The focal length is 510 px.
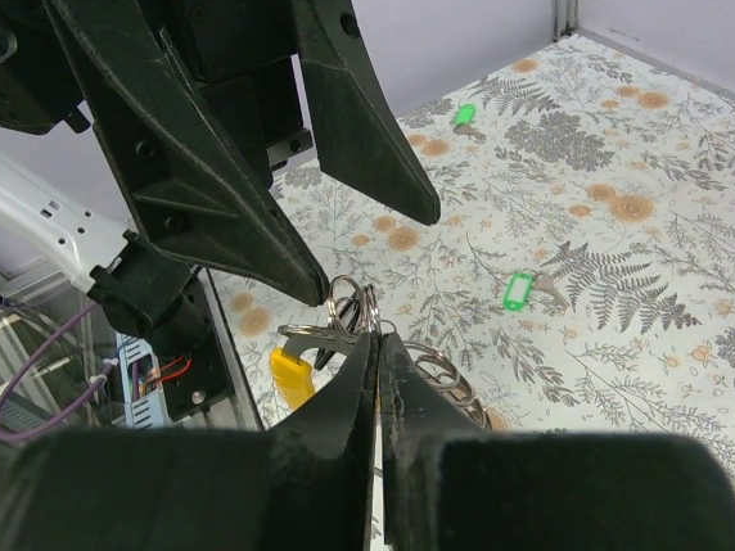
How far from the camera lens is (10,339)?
2.274ft

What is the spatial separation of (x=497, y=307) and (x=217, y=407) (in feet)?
1.012

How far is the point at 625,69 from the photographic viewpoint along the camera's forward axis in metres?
0.735

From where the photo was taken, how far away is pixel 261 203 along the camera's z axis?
6.09 inches

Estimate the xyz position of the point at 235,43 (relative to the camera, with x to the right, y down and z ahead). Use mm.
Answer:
(-49, -86, 188)

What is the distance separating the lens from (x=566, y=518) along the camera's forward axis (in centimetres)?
3.0

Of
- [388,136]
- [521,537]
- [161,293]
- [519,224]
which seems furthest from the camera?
[519,224]

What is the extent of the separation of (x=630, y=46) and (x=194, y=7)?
812 millimetres

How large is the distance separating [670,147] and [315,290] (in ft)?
2.038

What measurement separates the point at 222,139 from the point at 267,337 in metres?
0.431

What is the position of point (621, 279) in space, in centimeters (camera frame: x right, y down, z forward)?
(25.9, 0.4, 50.3)

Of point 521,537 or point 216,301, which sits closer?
point 521,537

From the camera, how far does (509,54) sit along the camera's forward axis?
2.920 feet

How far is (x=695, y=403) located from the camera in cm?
40.7

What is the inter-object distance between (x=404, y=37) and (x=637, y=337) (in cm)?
58.0

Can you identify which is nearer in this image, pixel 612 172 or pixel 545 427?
pixel 545 427

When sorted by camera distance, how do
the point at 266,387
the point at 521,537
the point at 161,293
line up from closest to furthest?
1. the point at 521,537
2. the point at 161,293
3. the point at 266,387

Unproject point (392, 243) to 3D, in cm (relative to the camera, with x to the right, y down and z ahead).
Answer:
(3.1, -3.9, 61.6)

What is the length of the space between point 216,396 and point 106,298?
144 millimetres

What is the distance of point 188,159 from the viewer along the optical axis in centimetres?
15.3

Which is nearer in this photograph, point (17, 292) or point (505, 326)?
point (505, 326)

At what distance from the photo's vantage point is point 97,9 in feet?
0.462

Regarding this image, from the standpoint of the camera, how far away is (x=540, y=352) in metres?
0.473
